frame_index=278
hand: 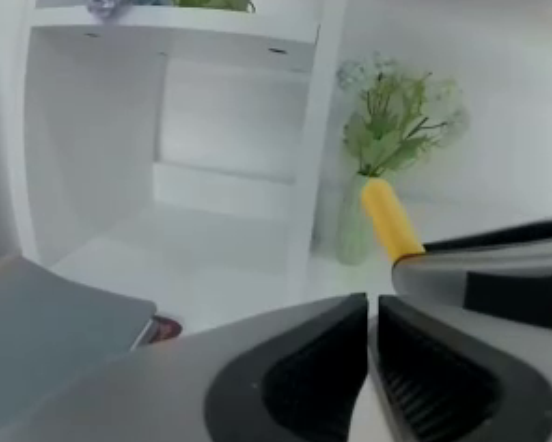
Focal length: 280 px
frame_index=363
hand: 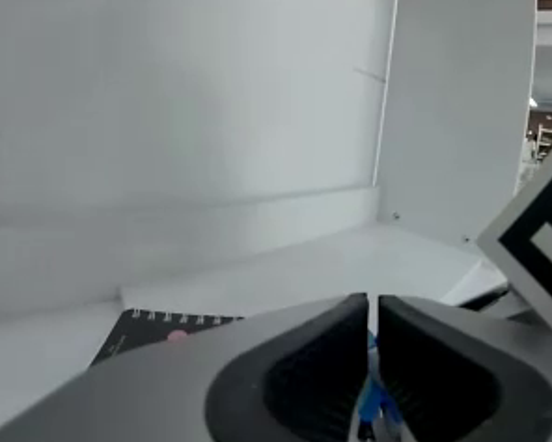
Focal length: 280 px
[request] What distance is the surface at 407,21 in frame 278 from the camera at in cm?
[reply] 31.9cm.
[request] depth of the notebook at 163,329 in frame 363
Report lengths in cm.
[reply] 21.9cm.
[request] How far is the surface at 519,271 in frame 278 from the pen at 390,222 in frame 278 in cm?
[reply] 6.8cm.
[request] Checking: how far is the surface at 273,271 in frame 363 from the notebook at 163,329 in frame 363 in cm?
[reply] 14.0cm.
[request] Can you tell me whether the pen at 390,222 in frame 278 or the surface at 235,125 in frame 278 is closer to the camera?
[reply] The pen at 390,222 in frame 278.
